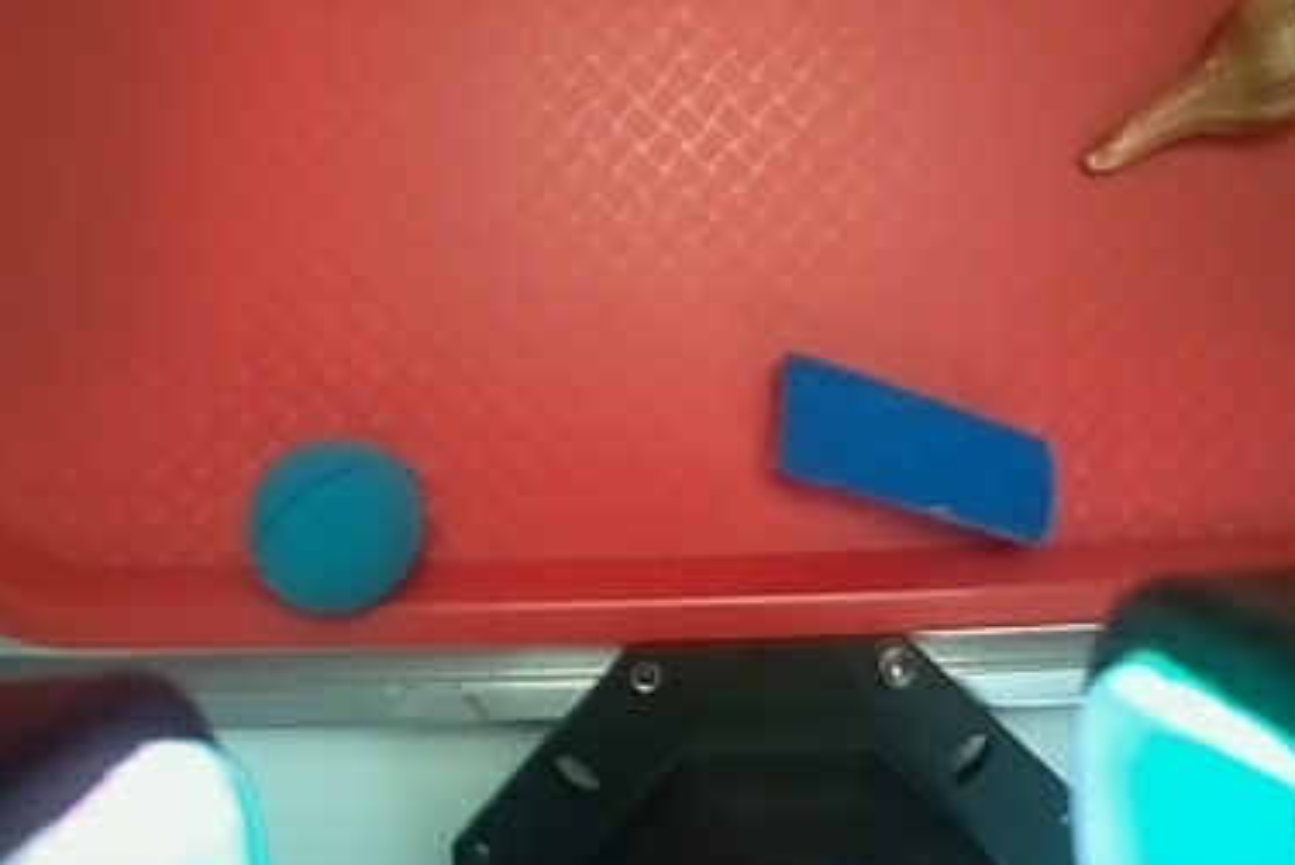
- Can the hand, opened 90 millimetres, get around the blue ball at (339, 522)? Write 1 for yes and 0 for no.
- 1
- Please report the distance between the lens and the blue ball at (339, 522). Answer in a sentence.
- The blue ball at (339, 522) has a depth from the camera of 27.1 centimetres.
